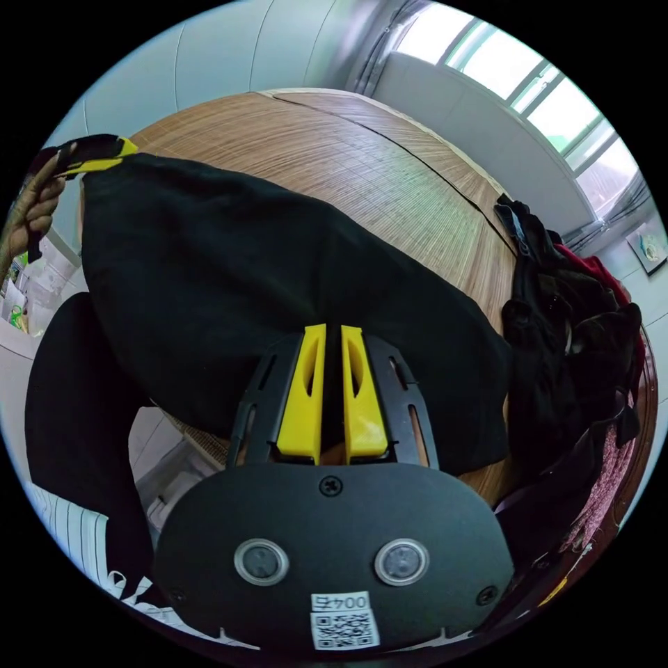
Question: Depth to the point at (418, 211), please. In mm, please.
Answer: It's about 304mm away.

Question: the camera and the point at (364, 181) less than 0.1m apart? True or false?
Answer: False

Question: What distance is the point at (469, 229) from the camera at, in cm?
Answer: It's about 34.9cm away.

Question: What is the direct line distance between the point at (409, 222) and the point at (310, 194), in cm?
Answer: ~17.2cm

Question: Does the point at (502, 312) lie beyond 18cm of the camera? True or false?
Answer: True

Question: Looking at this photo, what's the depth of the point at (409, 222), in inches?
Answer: About 11.2in.

